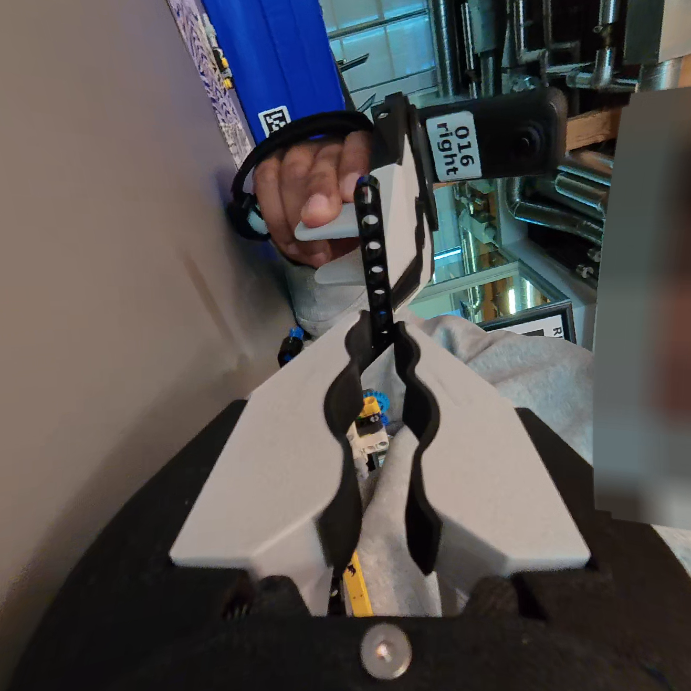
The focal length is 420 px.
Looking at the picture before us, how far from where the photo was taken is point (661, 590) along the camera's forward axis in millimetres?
54

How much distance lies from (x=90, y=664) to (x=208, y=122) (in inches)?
12.51

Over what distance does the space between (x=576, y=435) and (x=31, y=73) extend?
382mm

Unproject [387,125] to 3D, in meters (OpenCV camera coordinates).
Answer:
(0.021, -0.101, 0.199)

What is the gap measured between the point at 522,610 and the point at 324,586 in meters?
0.040

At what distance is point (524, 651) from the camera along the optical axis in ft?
0.152

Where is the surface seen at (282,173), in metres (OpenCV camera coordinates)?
(-0.032, -0.094, 0.243)

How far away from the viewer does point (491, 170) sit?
263 mm

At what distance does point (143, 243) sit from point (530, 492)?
144 mm

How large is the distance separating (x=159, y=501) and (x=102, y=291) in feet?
0.231

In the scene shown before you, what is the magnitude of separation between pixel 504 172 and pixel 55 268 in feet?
0.800

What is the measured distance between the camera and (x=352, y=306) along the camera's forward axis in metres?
0.376

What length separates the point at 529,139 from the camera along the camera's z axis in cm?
24.0

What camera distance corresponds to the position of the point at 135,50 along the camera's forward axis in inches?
8.18

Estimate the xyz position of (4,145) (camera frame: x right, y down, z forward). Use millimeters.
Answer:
(-74, -44, 105)

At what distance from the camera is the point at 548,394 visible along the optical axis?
1.215 feet

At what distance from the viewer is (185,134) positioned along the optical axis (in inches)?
9.60

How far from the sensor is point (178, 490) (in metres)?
0.077
